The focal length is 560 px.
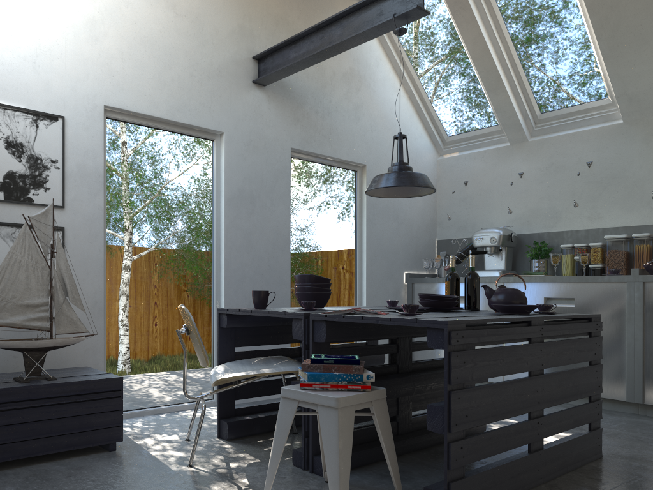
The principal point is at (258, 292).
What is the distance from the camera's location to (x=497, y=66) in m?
4.96

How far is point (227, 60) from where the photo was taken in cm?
435

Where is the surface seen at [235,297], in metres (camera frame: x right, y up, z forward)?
(-0.17, -0.04, 4.41)

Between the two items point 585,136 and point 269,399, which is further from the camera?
point 585,136

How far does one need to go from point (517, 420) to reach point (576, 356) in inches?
48.4

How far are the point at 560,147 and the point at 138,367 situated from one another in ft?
13.9

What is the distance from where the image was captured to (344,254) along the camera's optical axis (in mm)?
5302

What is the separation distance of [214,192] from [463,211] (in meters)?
2.92

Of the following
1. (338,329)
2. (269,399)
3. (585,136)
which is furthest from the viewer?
(585,136)

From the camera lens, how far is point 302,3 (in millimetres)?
4845

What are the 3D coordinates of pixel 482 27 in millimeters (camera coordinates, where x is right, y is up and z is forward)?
(1959, 2279, 4801)

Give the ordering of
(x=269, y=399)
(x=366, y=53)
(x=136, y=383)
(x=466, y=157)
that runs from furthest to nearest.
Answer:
(x=466, y=157), (x=366, y=53), (x=269, y=399), (x=136, y=383)

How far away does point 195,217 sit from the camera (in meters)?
4.28

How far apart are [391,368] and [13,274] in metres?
2.11

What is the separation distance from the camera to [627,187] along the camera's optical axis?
468cm

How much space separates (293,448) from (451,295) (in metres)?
1.32

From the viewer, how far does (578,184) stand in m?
4.98

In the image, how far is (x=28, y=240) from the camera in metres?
2.98

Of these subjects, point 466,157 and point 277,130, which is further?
point 466,157

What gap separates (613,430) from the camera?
3.69m

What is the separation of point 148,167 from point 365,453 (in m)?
2.47

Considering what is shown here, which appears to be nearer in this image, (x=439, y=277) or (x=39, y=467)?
(x=39, y=467)

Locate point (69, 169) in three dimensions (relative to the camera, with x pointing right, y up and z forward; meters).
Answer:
(-1.20, 0.79, 3.58)
